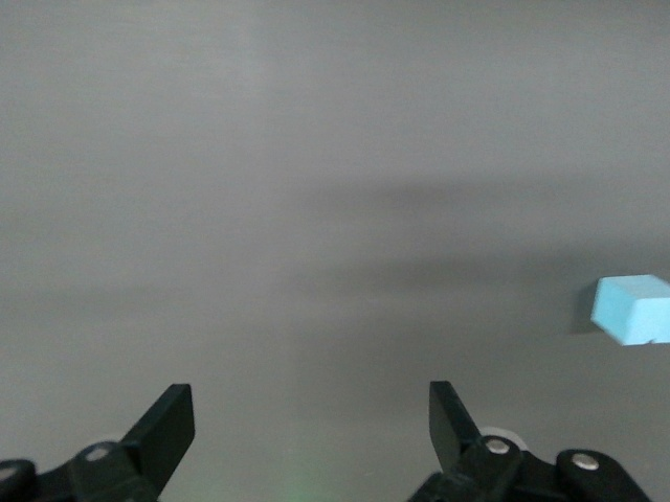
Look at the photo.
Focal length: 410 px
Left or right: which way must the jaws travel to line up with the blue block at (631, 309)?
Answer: right
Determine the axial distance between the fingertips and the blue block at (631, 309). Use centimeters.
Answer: 27.5 centimeters
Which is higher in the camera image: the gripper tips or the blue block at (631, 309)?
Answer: the blue block at (631, 309)
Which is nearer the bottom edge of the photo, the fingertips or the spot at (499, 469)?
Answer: the spot at (499, 469)
